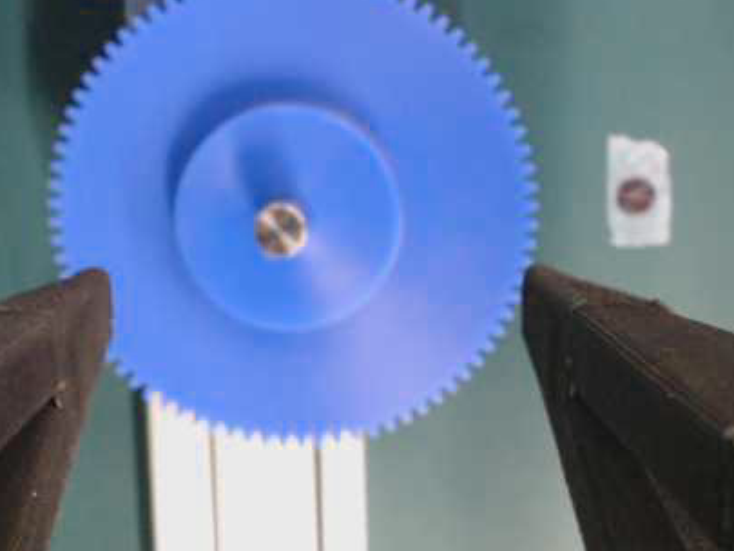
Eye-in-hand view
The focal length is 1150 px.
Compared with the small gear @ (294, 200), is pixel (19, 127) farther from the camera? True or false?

True

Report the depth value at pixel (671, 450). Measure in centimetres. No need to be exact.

About 11 centimetres

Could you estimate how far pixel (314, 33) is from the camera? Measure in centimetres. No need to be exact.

About 28 centimetres

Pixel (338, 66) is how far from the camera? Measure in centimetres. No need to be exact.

About 29 centimetres

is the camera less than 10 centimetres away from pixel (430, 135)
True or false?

False

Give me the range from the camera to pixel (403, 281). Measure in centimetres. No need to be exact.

About 29 centimetres

